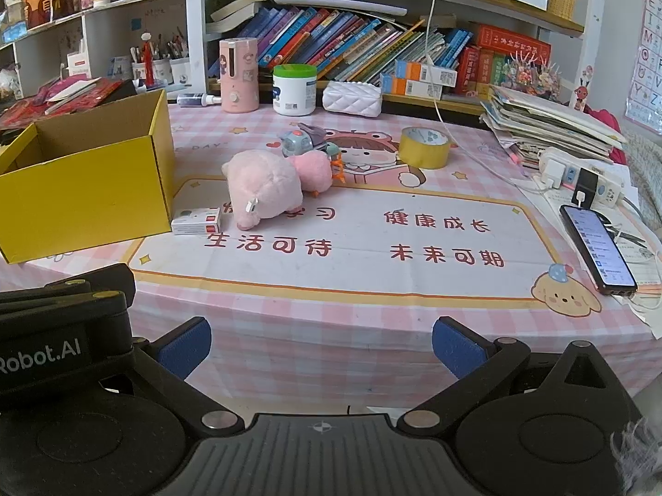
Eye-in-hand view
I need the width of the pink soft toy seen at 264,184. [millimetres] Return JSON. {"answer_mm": 75}
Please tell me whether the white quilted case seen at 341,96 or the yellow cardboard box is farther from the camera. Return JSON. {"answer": "white quilted case"}
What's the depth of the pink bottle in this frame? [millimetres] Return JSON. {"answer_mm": 617}
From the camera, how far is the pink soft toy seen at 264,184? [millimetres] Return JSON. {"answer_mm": 343}
